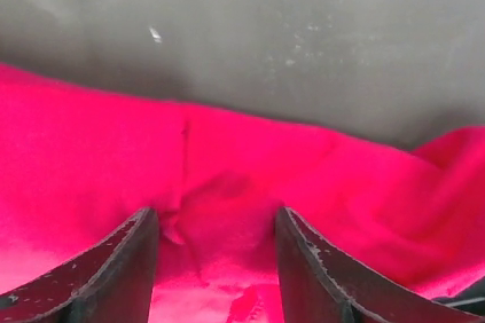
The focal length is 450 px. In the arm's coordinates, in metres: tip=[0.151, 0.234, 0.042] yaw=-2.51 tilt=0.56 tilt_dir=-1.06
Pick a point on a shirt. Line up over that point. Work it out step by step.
Shirt: at (221, 197)
Going straight down, the gripper lands at: (215, 213)
Offset right in the picture ≈ 0.002 m
Offset up in the picture ≈ 0.004 m
Picture right, in the arm's axes = (cos(yaw), sin(yaw)) = (cos(-2.51), sin(-2.51)) = (-0.807, -0.590)
Picture up, in the arm's axes = (-sin(yaw), cos(yaw)) = (0.590, -0.807)
Move = offset right × picture right + offset up × picture up = 0.002 × (-0.807, -0.590) + 0.004 × (0.590, -0.807) = (0.001, -0.004) m
Goal = tip + move = (0.151, 0.234) + (0.001, -0.004) = (0.152, 0.230) m
Length of the move = √(0.001² + (-0.004)²) = 0.004 m
Lined up before the move (within 0.02 m)? 0.004 < 0.02, so yes
